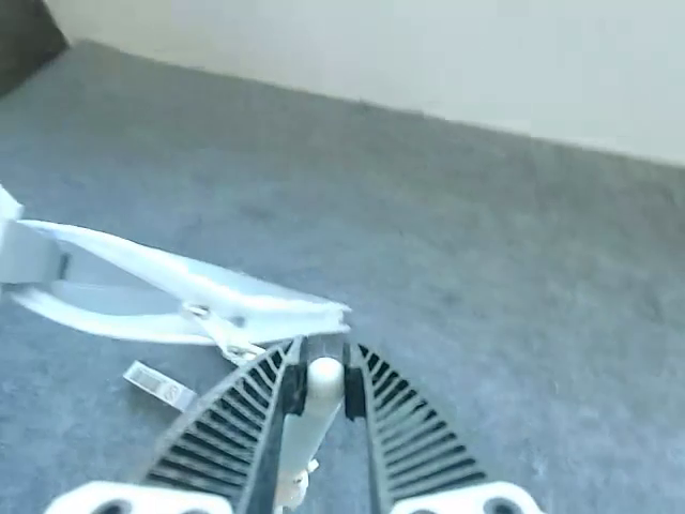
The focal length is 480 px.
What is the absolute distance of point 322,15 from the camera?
50.7 cm

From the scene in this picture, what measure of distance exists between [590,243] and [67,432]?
431 mm

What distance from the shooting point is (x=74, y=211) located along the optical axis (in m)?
0.481

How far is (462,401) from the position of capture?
1.107 ft

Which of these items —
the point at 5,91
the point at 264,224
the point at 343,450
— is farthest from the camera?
the point at 5,91

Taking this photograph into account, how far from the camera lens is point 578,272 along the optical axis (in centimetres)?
38.9

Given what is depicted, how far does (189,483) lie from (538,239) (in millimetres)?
381

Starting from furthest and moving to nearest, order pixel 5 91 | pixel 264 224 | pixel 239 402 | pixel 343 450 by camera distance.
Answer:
pixel 5 91, pixel 264 224, pixel 343 450, pixel 239 402

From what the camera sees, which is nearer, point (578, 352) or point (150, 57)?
point (578, 352)

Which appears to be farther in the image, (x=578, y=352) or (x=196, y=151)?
(x=196, y=151)

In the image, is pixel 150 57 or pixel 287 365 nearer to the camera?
pixel 287 365

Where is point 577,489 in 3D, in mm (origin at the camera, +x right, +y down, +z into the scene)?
(137, 144, 300)

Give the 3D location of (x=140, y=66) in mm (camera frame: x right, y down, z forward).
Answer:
(-281, -248, 631)

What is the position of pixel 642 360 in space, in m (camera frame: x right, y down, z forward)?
(0.203, 0.073, 0.343)

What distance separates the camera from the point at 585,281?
383 millimetres

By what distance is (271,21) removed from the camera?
54.0cm

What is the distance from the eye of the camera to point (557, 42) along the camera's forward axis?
433 mm

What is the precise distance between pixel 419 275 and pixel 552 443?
155mm

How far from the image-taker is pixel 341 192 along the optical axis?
1.516ft

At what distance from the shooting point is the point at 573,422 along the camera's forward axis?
323 mm

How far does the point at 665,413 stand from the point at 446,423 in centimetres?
30.1

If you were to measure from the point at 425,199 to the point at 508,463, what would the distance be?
23.2cm

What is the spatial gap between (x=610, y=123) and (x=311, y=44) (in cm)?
32.1
